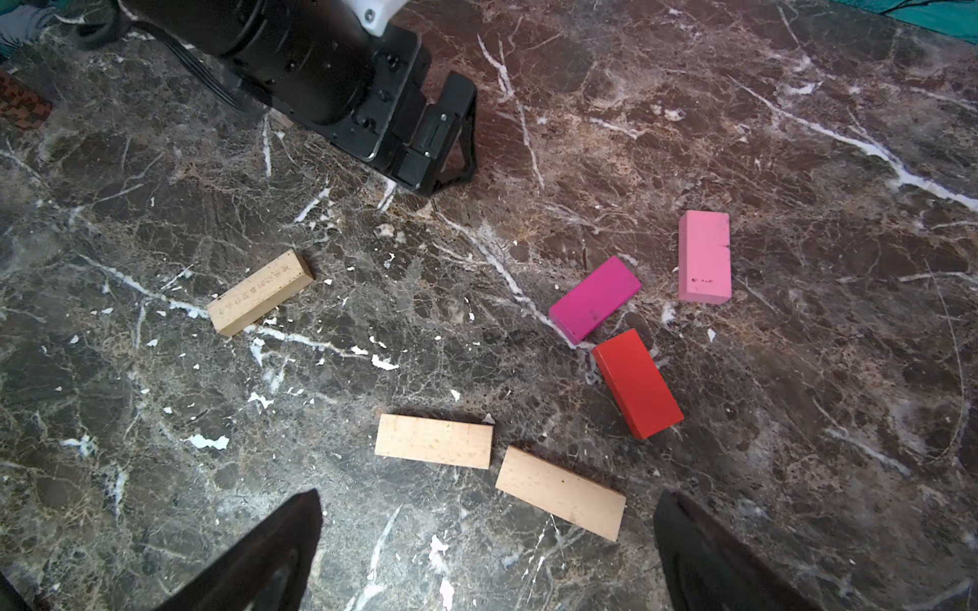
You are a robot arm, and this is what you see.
the red block seen at x=637, y=383 depth value (cm):
22
the pink block seen at x=704, y=256 depth value (cm):
24
length estimate for the pink block seen at x=704, y=256 (cm):
6
